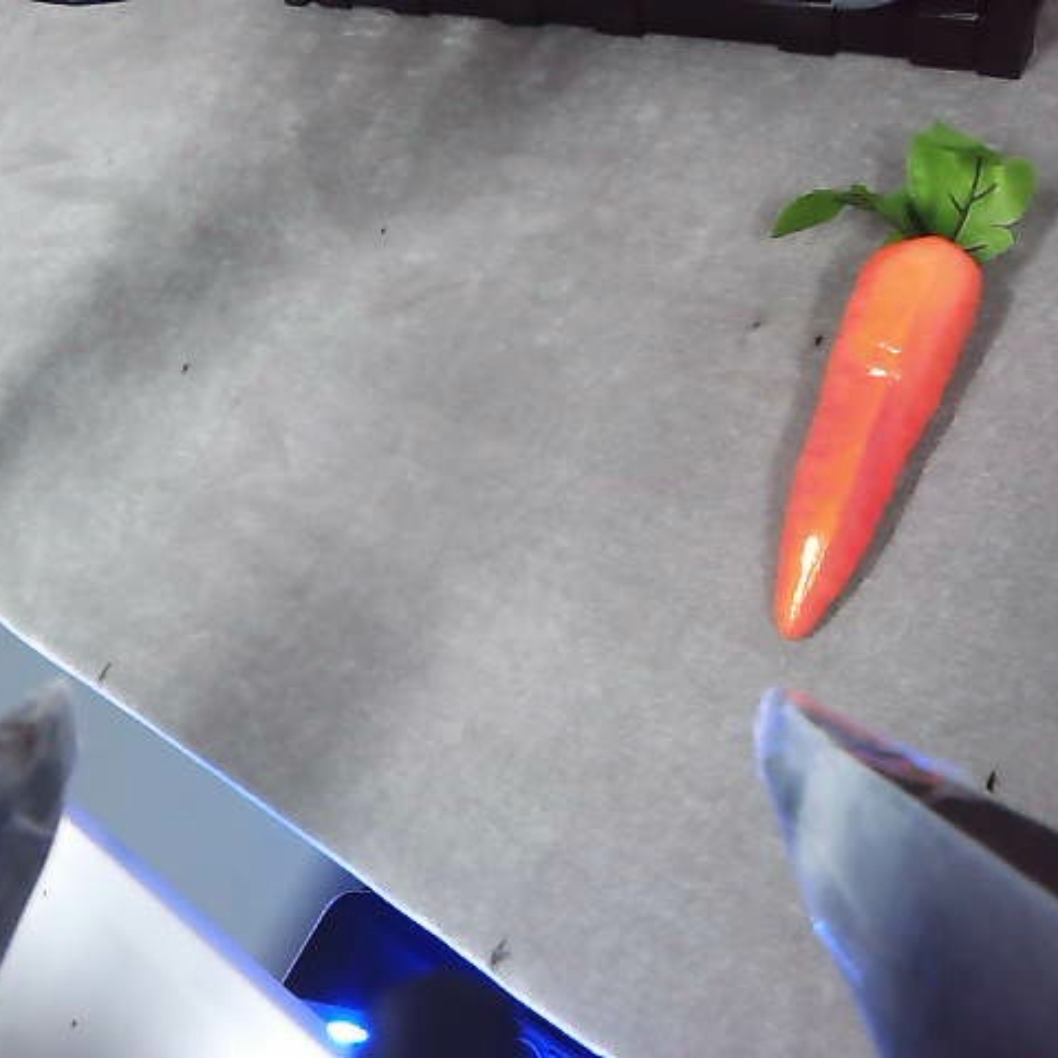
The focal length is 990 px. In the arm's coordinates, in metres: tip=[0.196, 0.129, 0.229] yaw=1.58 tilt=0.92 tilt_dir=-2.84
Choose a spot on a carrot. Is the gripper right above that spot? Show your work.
Carrot: pixel (915, 303)
Going straight down, the gripper lands at: (669, 922)
Offset right in the picture ≈ 0.106 m
Offset up in the picture ≈ 0.178 m
Picture right, in the arm's axes = (cos(yaw), sin(yaw)) = (cos(1.58), sin(1.58)) = (-0.009, 1.000)
Picture up, in the arm's axes = (-sin(yaw), cos(yaw)) = (-1.000, -0.009)
Move = offset right × picture right + offset up × picture up = 0.106 × (-0.009, 1.000) + 0.178 × (-1.000, -0.009) = (-0.179, 0.104) m
Goal = tip + move = (0.196, 0.129) + (-0.179, 0.104) = (0.017, 0.233) m
Length of the move = √((-0.179)² + 0.104²) = 0.207 m
Lined up (within 0.02 m)? 0.207 ≥ 0.02, so no
